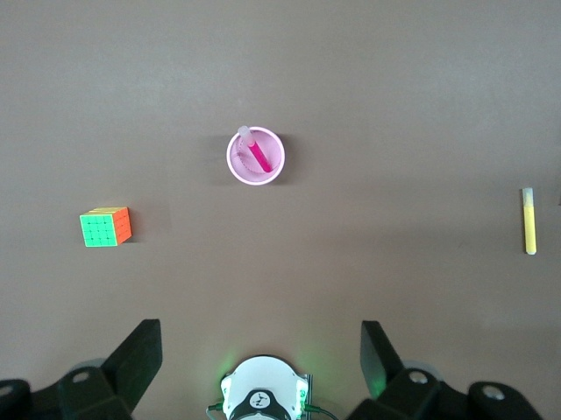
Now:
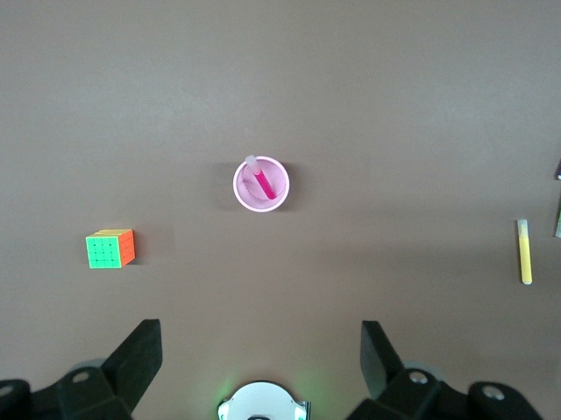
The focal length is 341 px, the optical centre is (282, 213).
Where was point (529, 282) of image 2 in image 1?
[534, 252]
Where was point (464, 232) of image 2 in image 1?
[466, 202]
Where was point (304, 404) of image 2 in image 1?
[306, 377]
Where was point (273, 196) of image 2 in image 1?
[270, 169]
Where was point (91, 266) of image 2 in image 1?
[87, 245]
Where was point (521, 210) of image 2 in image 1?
[526, 177]
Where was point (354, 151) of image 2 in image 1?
[352, 120]
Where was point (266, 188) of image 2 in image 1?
[261, 161]
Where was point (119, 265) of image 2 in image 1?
[115, 243]
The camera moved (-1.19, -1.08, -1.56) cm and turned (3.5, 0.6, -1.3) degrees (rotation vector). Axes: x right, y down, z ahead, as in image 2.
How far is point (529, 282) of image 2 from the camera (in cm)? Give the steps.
Same point in image 1: (534, 252)
Lens distortion: small
Corrected for the turn = (534, 252) rotated by (-3.5, -0.6, 1.3) degrees = (530, 279)
Shift in y = 279 - 282 = -3 px, too small to triangulate
Estimated depth ≈ 65.3 cm
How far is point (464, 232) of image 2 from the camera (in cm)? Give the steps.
Same point in image 1: (466, 202)
Lens distortion: small
Corrected for the turn = (466, 202) rotated by (-3.5, -0.6, 1.3) degrees = (461, 227)
Shift in y = 227 - 232 = -5 px, too small to triangulate
Estimated depth ≈ 65.1 cm
